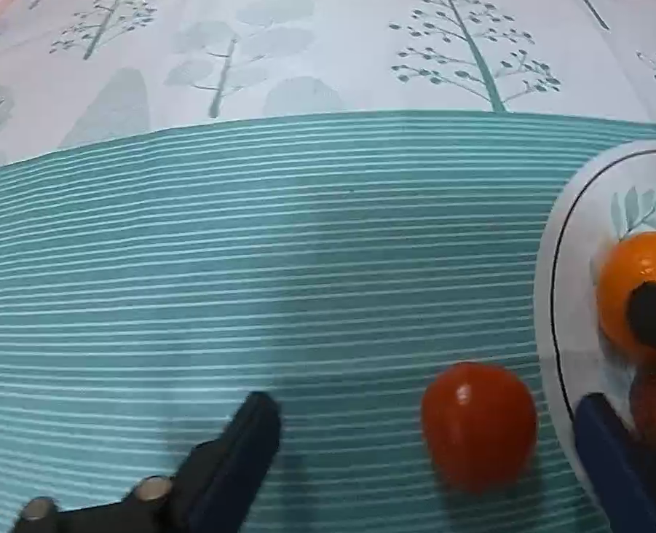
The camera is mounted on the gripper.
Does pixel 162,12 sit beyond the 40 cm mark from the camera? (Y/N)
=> N.
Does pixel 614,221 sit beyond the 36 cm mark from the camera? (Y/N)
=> N.
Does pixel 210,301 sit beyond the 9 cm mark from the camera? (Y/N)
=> Y.
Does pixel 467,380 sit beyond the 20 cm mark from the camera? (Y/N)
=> N.
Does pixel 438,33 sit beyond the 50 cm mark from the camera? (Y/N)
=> N.
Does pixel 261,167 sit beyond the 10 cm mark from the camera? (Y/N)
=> Y.
